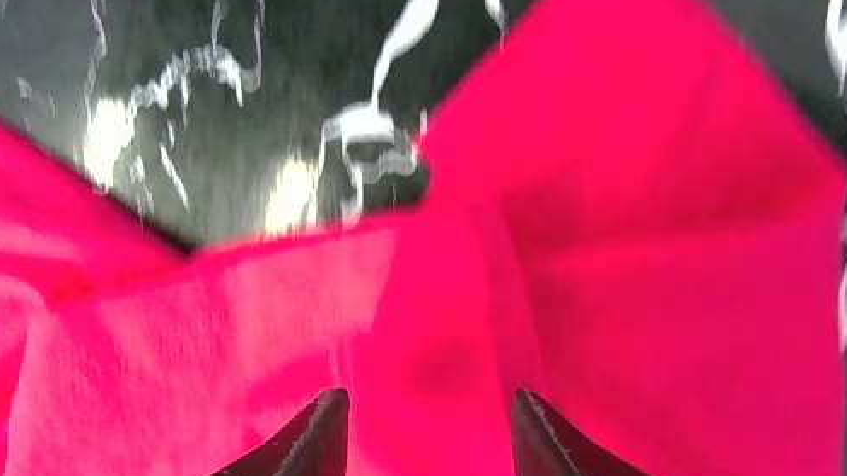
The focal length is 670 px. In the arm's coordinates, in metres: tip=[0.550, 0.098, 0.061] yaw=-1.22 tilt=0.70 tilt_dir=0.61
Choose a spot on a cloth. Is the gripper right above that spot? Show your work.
Cloth: at (620, 248)
Going straight down, the gripper lands at: (448, 373)
Offset right in the picture ≈ 0.041 m
Offset up in the picture ≈ 0.032 m
Picture right, in the arm's axes = (cos(yaw), sin(yaw)) = (cos(-1.22), sin(-1.22)) = (0.344, -0.939)
Picture up, in the arm's axes = (-sin(yaw), cos(yaw)) = (0.939, 0.344)
Move = offset right × picture right + offset up × picture up = 0.041 × (0.344, -0.939) + 0.032 × (0.939, 0.344) = (0.044, -0.027) m
New position = tip + move = (0.550, 0.098) + (0.044, -0.027) = (0.594, 0.071) m
Length of the move = √(0.044² + (-0.027)²) = 0.052 m
Lined up (within 0.02 m)? 0.052 ≥ 0.02, so no
